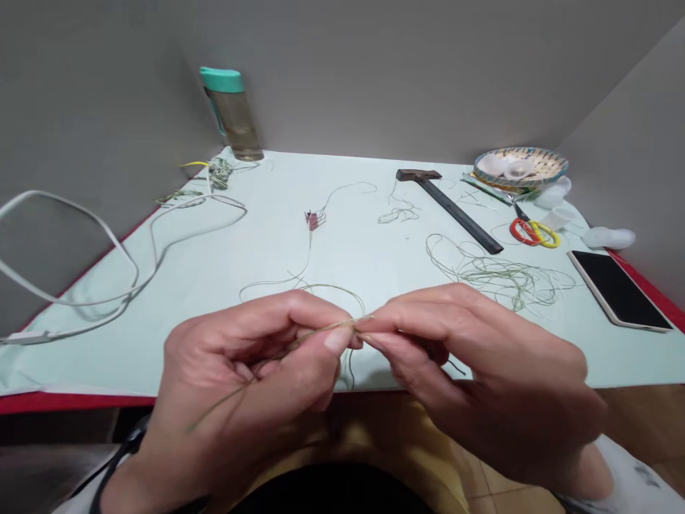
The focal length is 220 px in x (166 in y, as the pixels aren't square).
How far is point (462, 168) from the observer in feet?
1.804

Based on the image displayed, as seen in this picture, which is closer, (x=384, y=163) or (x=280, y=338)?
(x=280, y=338)

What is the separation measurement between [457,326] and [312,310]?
0.058 metres

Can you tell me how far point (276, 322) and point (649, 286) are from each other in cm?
58.0

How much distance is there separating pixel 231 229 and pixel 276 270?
4.97 inches

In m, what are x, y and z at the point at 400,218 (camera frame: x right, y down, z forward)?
(0.105, -0.091, 0.395)

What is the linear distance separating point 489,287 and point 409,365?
10.86 inches

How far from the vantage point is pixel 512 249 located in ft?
1.148

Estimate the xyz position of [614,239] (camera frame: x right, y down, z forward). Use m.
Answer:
(0.472, -0.041, 0.337)

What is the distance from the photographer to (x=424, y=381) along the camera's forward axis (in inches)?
3.38

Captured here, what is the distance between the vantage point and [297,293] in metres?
0.102

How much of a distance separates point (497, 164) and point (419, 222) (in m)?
0.278

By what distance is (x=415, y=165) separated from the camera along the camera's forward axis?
0.545 metres

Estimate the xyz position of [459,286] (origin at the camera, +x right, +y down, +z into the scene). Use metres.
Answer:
(0.050, 0.017, 0.091)

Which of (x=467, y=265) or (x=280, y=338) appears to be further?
(x=467, y=265)

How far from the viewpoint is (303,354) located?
86mm

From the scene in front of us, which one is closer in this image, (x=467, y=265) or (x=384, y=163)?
(x=467, y=265)

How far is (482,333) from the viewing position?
0.072 m

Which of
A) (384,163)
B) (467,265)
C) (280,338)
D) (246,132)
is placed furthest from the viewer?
(384,163)

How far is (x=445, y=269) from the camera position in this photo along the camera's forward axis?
12.34 inches

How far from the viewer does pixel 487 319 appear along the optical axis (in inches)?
3.15

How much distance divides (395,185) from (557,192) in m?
0.342

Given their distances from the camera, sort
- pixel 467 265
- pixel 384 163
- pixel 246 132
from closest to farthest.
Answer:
1. pixel 467 265
2. pixel 246 132
3. pixel 384 163
